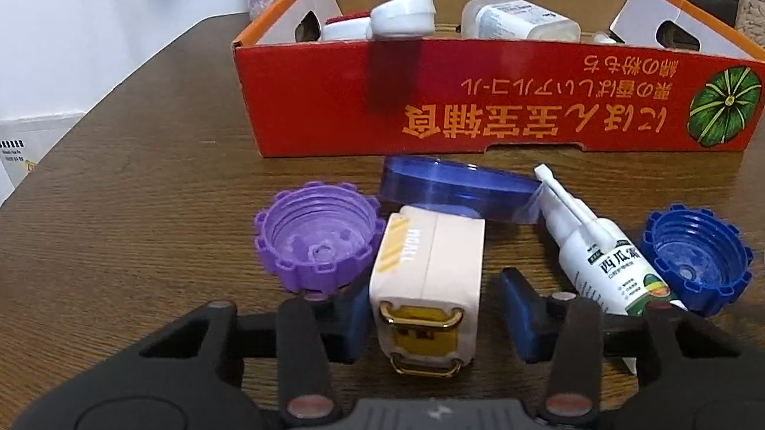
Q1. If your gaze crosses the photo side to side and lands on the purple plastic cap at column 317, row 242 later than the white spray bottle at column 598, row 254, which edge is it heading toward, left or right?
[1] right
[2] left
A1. 2

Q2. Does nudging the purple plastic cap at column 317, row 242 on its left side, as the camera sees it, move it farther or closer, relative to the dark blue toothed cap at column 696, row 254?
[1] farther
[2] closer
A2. 2

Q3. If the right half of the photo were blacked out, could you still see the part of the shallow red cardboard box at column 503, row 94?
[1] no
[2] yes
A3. 1

